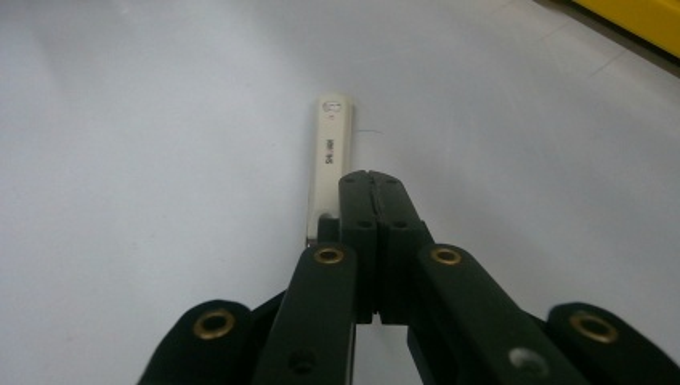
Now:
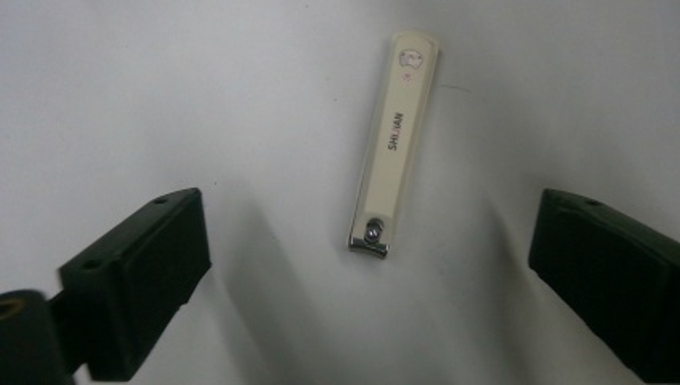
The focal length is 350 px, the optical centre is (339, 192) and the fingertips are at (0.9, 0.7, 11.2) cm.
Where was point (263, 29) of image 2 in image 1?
[213, 100]
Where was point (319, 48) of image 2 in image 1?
[260, 111]
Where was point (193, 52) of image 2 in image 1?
[150, 118]
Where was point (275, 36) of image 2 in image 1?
[223, 104]
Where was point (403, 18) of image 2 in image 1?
[323, 87]
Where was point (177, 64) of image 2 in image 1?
[134, 128]
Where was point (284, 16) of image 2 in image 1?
[230, 91]
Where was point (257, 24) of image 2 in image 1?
[208, 97]
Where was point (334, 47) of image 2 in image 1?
[271, 109]
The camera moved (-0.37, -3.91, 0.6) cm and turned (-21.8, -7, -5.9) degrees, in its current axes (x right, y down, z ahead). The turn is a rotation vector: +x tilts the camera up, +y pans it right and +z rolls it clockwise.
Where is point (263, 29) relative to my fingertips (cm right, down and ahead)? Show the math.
Same point in image 1: (213, 100)
Lens distortion: small
Corrected for the turn = (213, 100) rotated by (21.8, 7, 5.9) degrees = (259, -73)
Parallax in y = -73 - 29 = -102 px
Pixels from centre = -73 - 192 = -265 px
Depth = (focal length · move down - pixels from centre · move ahead) / parallax = (350 · (-3.91) - (-265) · 0.6) / (-102) = (-1368.5 - (-159)) / (-102) = -1209.5 / (-102) = 11.9 cm
Right of the camera = (x - centre x) · depth / focal length = (263 - 339) · 11.9 / 350 = -2.6 cm
Down from the camera = (y - centre y) · depth / focal length = (29 - 192) · 11.9 / 350 = -5.5 cm
Offset = (right, down, depth) - fingertips = (-2.6, -5.5, 11.9) - (0.9, 0.7, 11.2) = (-3.5, -6.2, 0.7) cm
Is that point where the fingertips would close? no
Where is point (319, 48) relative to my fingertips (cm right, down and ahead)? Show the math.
Same point in image 1: (260, 111)
Lens distortion: small
Corrected for the turn = (260, 111) rotated by (21.8, 7, 5.9) degrees = (312, -55)
Parallax in y = -55 - 48 = -103 px
Pixels from centre = -55 - 192 = -247 px
Depth = (focal length · move down - pixels from centre · move ahead) / parallax = (350 · (-3.91) - (-247) · 0.6) / (-103) = (-1368.5 - (-148.2)) / (-103) = -1220.3 / (-103) = 11.8 cm
Right of the camera = (x - centre x) · depth / focal length = (319 - 339) · 11.8 / 350 = -0.7 cm
Down from the camera = (y - centre y) · depth / focal length = (48 - 192) · 11.8 / 350 = -4.9 cm
Offset = (right, down, depth) - fingertips = (-0.7, -4.9, 11.8) - (0.9, 0.7, 11.2) = (-1.6, -5.6, 0.6) cm
Is that point where the fingertips would close? no
